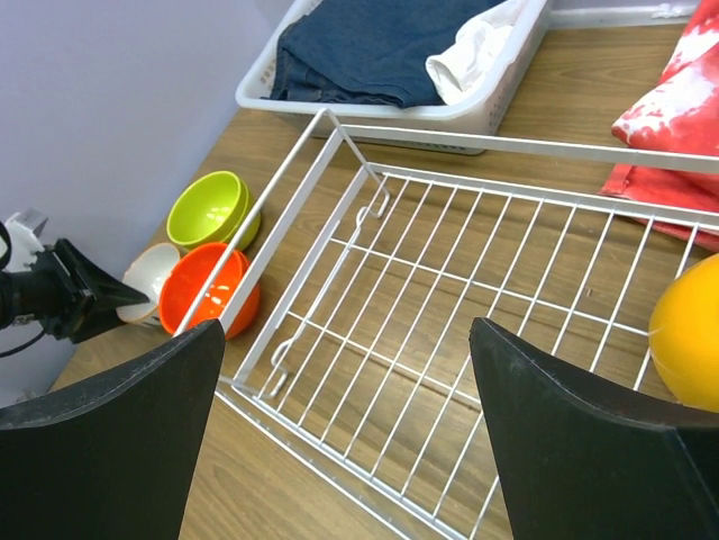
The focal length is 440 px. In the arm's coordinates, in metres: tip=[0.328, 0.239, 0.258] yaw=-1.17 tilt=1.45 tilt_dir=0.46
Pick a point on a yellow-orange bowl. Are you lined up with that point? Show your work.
Yellow-orange bowl: pixel (688, 338)
Going straight down, the gripper lands at: (500, 450)
Offset right in the image ≈ 0.124 m
Offset up in the image ≈ 0.030 m
Image right, in the arm's axes = (cos(yaw), sin(yaw)) = (cos(-1.17), sin(-1.17)) = (0.390, -0.921)
Image up, in the arm's axes = (-sin(yaw), cos(yaw)) = (0.921, 0.390)
Move = offset right × image right + offset up × image up = 0.124 × (0.390, -0.921) + 0.030 × (0.921, 0.390) = (0.076, -0.103) m
Goal = tip + move = (0.328, 0.239) + (0.076, -0.103) = (0.404, 0.136) m
Distance to move = √(0.076² + (-0.103)²) = 0.128 m
Lined up (within 0.02 m)? 0.128 ≥ 0.02, so no
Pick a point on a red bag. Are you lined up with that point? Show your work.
Red bag: pixel (674, 124)
Going straight down, the gripper lands at: (500, 450)
Offset right in the image ≈ 0.176 m
Offset up in the image ≈ 0.195 m
Image right, in the arm's axes = (cos(yaw), sin(yaw)) = (cos(-1.17), sin(-1.17)) = (0.390, -0.921)
Image up, in the arm's axes = (-sin(yaw), cos(yaw)) = (0.921, 0.390)
Move = offset right × image right + offset up × image up = 0.176 × (0.390, -0.921) + 0.195 × (0.921, 0.390) = (0.248, -0.086) m
Goal = tip + move = (0.328, 0.239) + (0.248, -0.086) = (0.576, 0.153) m
Distance to move = √(0.248² + (-0.086)²) = 0.262 m
Lined up (within 0.02 m)? 0.262 ≥ 0.02, so no
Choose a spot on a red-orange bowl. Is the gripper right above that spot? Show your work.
Red-orange bowl: pixel (188, 281)
Going straight down, the gripper lands at: (500, 450)
Offset right in the image ≈ -0.308 m
Offset up in the image ≈ 0.204 m
Image right, in the arm's axes = (cos(yaw), sin(yaw)) = (cos(-1.17), sin(-1.17)) = (0.390, -0.921)
Image up, in the arm's axes = (-sin(yaw), cos(yaw)) = (0.921, 0.390)
Move = offset right × image right + offset up × image up = -0.308 × (0.390, -0.921) + 0.204 × (0.921, 0.390) = (0.068, 0.363) m
Goal = tip + move = (0.328, 0.239) + (0.068, 0.363) = (0.396, 0.602) m
Distance to move = √(0.068² + 0.363²) = 0.369 m
Lined up (within 0.02 m)? 0.369 ≥ 0.02, so no
